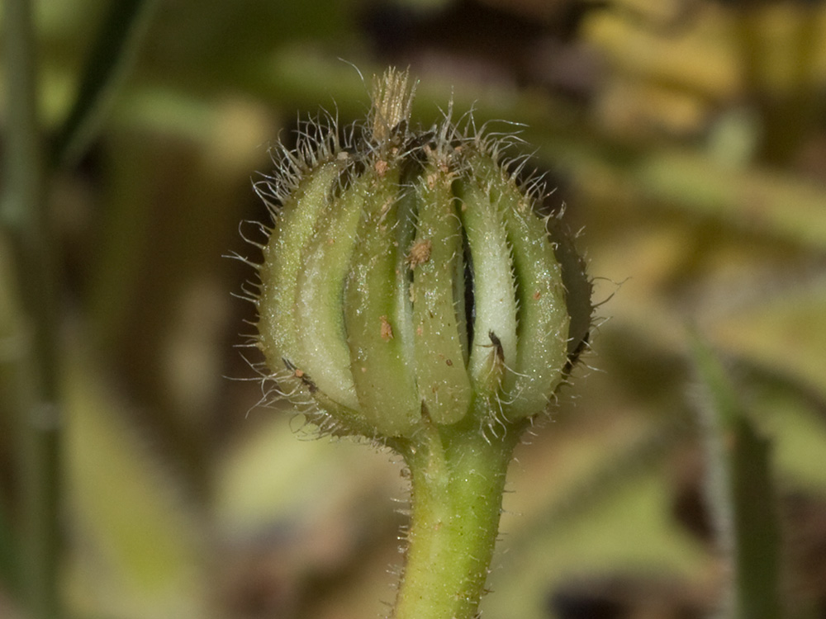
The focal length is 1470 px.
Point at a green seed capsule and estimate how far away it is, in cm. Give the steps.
Position in the image: (413, 282)
Opposite edges: (326, 139), (497, 423)
Size in pixels = sqrt((497 - 326)^2 + (423 - 139)^2) = 332 px
Actual size ≈ 1.0 cm
Distance from the camera = focal length * actual size / size in pixels = 1470 * 1.0 / 332 = 4.4 cm
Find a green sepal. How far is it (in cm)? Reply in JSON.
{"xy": [379, 311], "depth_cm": 4.4}
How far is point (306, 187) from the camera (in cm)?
4.5
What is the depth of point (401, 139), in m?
0.045
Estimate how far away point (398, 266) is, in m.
0.044
